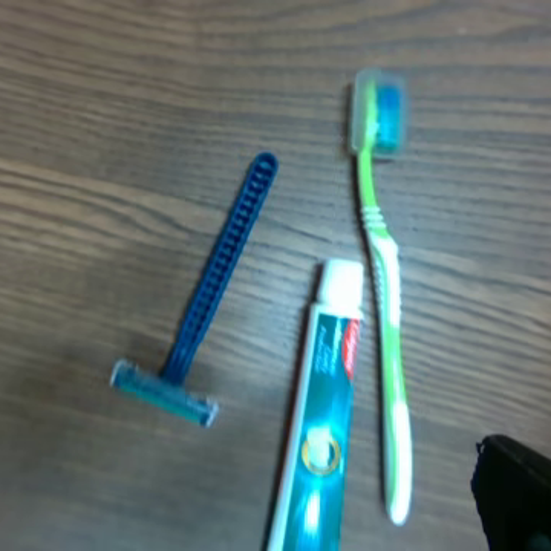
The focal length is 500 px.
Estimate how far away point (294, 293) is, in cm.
21.4
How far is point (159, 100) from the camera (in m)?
0.219
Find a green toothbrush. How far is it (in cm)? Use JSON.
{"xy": [375, 117], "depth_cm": 20.6}
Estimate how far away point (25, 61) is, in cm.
21.8
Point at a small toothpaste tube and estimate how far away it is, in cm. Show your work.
Location: (306, 522)
Edge pixels: (294, 403), (350, 410)
Span in the image = sqrt((350 - 294)**2 + (410 - 403)**2) = 56 px
Real span ~ 2.2 cm
Depth = focal length * real span / span in the image = 500 * 2.2 / 56 = 19.6 cm
